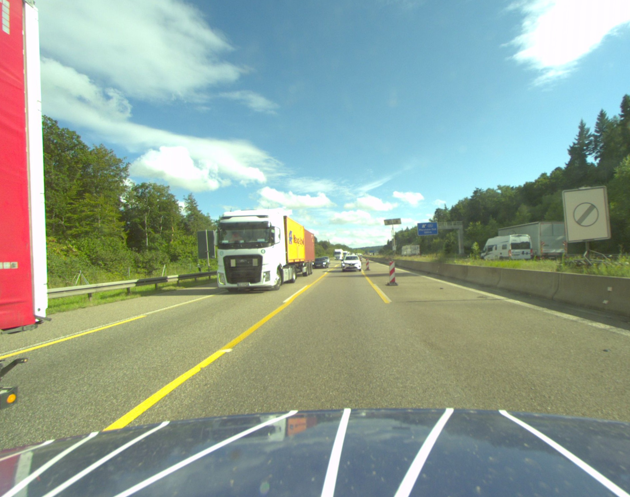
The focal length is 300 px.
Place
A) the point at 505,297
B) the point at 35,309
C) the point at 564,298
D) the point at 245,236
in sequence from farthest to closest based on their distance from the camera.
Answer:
the point at 245,236, the point at 505,297, the point at 564,298, the point at 35,309

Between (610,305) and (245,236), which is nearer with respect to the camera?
(610,305)

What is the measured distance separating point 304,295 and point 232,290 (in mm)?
3318

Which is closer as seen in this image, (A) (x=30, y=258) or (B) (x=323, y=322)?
(A) (x=30, y=258)

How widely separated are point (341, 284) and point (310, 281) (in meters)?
2.96

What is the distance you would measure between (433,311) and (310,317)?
347 cm

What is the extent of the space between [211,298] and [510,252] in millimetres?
23598

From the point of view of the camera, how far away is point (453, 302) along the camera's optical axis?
943 centimetres

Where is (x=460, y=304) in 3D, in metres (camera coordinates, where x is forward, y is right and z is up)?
(8.90, 4.57, -1.76)

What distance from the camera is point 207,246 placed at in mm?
22375

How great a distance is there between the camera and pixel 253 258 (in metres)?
13.3

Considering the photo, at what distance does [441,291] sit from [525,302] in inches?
147

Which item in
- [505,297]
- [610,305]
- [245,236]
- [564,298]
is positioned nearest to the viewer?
[610,305]

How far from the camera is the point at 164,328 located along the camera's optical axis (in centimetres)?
800

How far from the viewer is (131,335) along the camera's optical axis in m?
7.31

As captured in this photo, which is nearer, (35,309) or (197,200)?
(35,309)

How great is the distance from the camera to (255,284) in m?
13.5

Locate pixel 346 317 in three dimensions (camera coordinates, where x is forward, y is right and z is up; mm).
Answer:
(8105, 889, -1869)

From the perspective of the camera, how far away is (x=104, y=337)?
732 cm

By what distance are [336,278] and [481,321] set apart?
596 inches

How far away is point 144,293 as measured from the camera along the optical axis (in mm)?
15801

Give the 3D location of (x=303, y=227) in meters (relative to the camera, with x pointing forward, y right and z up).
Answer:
(22.06, -0.71, 1.45)

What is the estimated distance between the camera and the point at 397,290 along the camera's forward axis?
1314 cm
